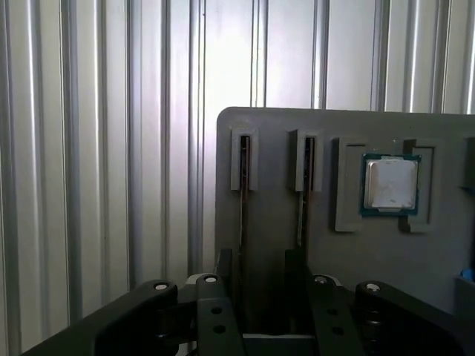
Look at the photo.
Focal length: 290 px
- Ignore everything else; how wide is the square silver chip?
A) 3.2 cm B) 1.6 cm
- A
